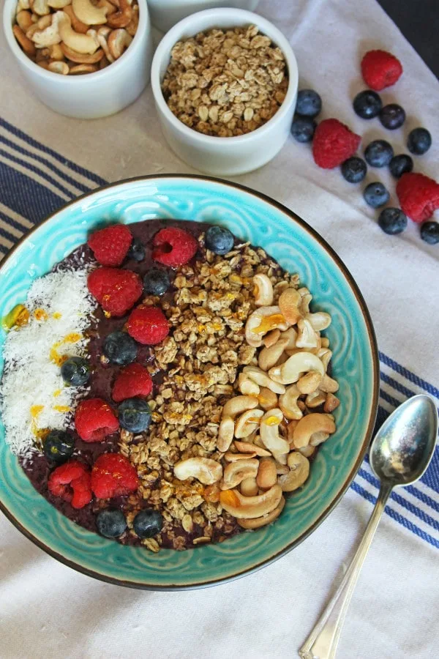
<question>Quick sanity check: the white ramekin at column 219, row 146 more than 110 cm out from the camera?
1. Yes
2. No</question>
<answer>2</answer>
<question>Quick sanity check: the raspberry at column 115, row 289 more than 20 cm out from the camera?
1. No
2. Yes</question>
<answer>2</answer>
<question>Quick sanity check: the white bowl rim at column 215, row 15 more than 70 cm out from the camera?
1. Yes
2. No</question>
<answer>2</answer>
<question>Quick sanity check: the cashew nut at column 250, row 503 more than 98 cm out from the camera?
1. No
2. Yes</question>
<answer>1</answer>
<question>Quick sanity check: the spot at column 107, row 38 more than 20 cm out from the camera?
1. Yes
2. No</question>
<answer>1</answer>
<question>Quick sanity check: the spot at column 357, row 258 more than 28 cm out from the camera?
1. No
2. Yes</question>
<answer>2</answer>
